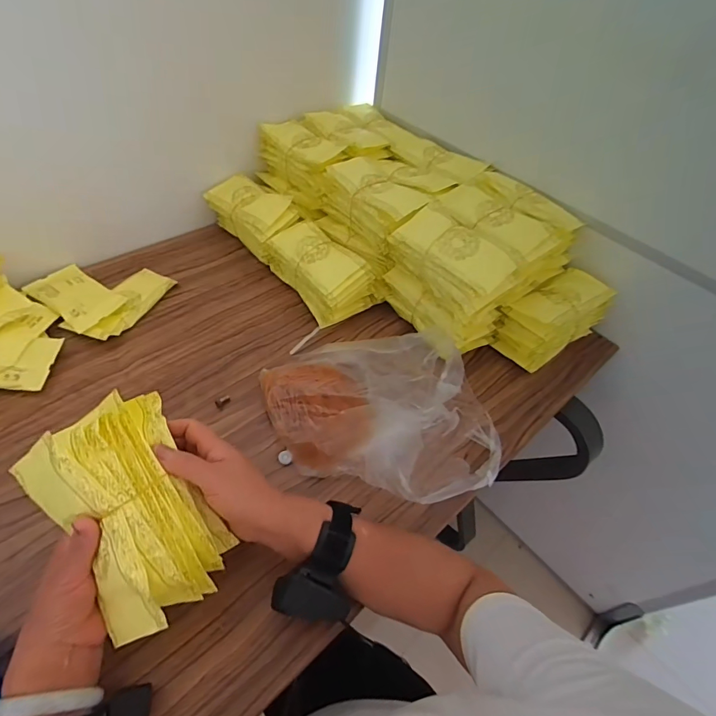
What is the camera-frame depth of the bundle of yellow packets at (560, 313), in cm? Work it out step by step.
Opposite edges: (500, 354), (602, 283)
Physical size parallel to the image plane: about 19.8 cm
Apparent size = sqrt((602 - 500)^2 + (354 - 283)^2) = 124 px
Focal length: about 410 px
Depth = focal length * physical size / apparent size = 410 * 19.8 / 124 = 65.5 cm
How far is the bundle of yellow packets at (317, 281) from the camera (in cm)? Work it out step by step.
Opposite edges: (287, 228), (360, 312)
Physical size parallel to the image plane: about 18.9 cm
Apparent size = sqrt((360 - 287)^2 + (312 - 228)^2) = 111 px
Depth = focal length * physical size / apparent size = 410 * 18.9 / 111 = 69.8 cm
